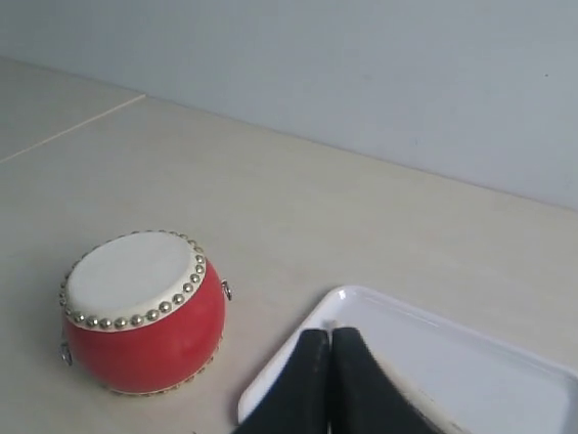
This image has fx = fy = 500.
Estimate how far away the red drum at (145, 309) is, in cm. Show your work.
Physical size ~ 14.4 cm
Edge pixels: (143, 232), (148, 393)
Apparent size = sqrt((148 - 143)**2 + (393 - 232)**2) = 161 px
Depth = focal length * physical size / apparent size = 500 * 14.4 / 161 = 44.7 cm
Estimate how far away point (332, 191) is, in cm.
71.0
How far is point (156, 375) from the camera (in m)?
0.429
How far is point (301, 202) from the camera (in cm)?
69.3
